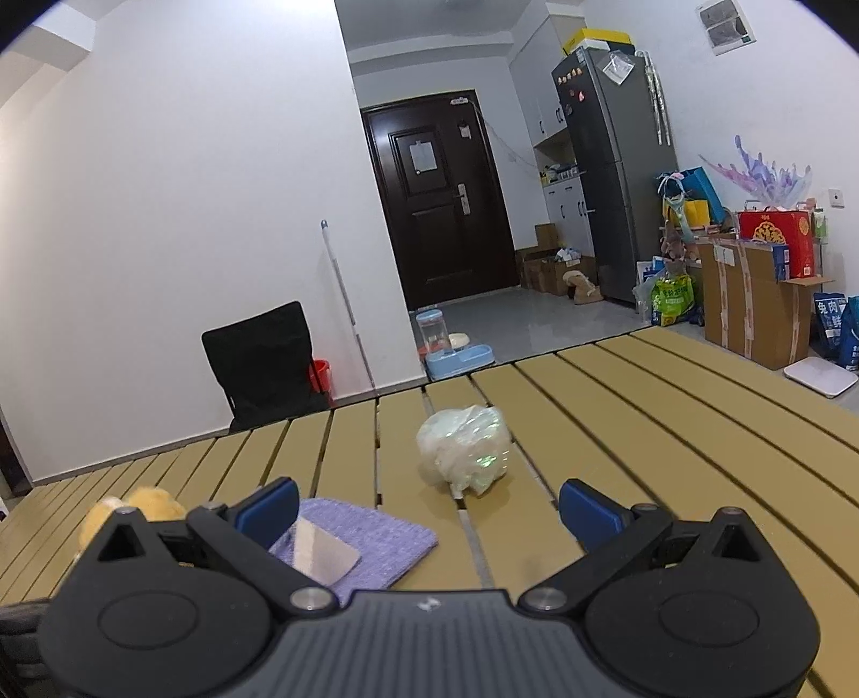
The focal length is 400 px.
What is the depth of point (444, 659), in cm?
4.3
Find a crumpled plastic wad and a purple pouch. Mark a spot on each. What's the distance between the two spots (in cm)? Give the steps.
Crumpled plastic wad: pixel (465, 449), depth ≈ 25.8 cm
Purple pouch: pixel (371, 543), depth ≈ 24.3 cm
Gap across the image ≈ 8.6 cm
Depth gap = 25.8 - 24.3 = 1.5 cm
Straight-line distance = sqrt(gap across the image^2 + depth gap^2) = sqrt(8.6^2 + 1.5^2) = 8.7 cm
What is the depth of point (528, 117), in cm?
328.0
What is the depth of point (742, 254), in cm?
120.7
